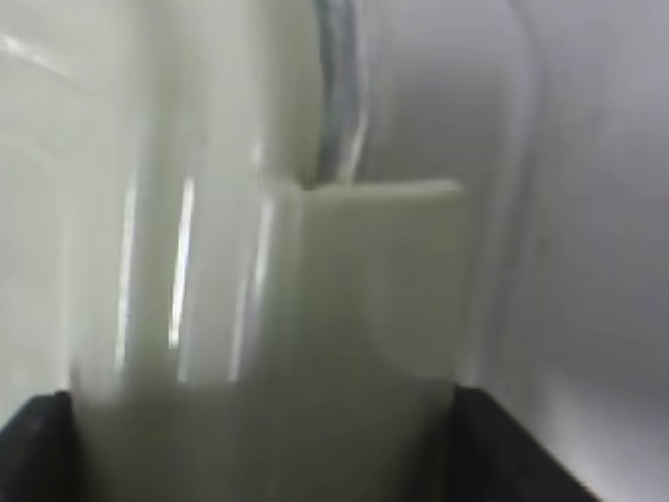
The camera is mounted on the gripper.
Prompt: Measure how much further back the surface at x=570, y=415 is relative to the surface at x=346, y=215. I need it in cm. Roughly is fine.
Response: roughly 5 cm

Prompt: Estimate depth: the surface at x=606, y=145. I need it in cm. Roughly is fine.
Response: roughly 13 cm

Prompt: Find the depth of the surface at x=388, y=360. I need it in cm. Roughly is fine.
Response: roughly 10 cm

